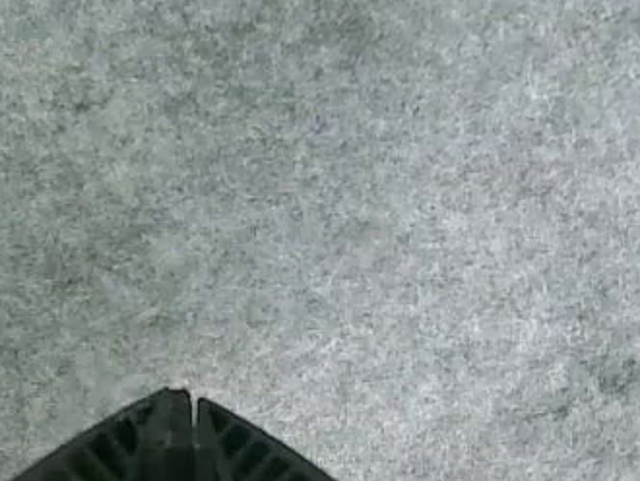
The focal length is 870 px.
Give the depth of the spot at pixel (x=353, y=431) relative to the camera. I need it in mm.
=> 261
Where along the depth axis is the spot at pixel (x=435, y=128), counting from the camera in mm?
=> 244
How far is the spot at pixel (x=379, y=64) from me, looking through this camera in mm?
=> 237
How far is the spot at pixel (x=379, y=299) from me, looking through this camera in mm?
=> 253
Taking 600 millimeters as the threshold, is the spot at pixel (x=542, y=150) beyond it from the camera?
=> no
Report the depth value at the spot at pixel (x=495, y=258). I need it in mm.
=> 256
Find the depth of the spot at pixel (x=400, y=466). I need it in mm.
=> 266
